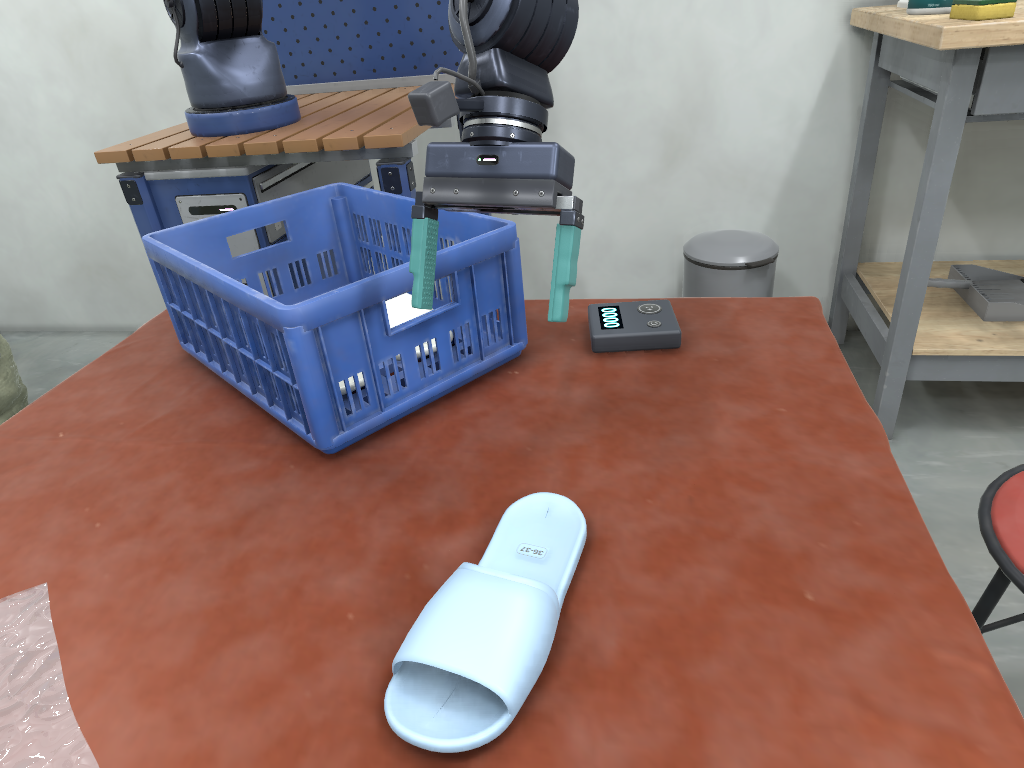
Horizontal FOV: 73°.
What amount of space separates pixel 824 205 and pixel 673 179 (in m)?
0.435

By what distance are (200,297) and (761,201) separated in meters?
1.677

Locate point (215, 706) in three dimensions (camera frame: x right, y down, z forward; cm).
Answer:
(-20.2, 22.0, 47.0)

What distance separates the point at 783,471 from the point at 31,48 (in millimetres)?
2582

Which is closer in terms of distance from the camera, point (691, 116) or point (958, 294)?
point (958, 294)

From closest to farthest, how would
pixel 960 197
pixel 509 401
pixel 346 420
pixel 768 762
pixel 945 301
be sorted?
pixel 768 762, pixel 346 420, pixel 509 401, pixel 945 301, pixel 960 197

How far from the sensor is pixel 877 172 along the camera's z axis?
191.0 cm

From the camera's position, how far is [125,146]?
120.9cm

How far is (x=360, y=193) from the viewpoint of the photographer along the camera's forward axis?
1.002 metres

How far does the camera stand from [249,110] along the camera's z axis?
3.913ft

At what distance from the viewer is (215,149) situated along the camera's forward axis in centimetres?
114.4

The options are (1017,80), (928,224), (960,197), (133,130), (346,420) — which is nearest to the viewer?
(346,420)

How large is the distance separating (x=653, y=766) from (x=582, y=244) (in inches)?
74.10

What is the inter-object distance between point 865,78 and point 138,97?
2140mm

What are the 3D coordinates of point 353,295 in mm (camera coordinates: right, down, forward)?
(-153, -85, 664)

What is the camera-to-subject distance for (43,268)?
2.578 metres

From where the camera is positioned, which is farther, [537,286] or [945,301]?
[537,286]

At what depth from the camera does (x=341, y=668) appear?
488 mm

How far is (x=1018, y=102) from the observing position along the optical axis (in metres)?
1.261

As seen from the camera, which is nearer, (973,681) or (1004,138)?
(973,681)

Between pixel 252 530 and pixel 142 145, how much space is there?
906 millimetres

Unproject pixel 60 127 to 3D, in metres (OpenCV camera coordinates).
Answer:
(-1.491, -0.847, 2.273)

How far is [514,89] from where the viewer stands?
20.19 inches
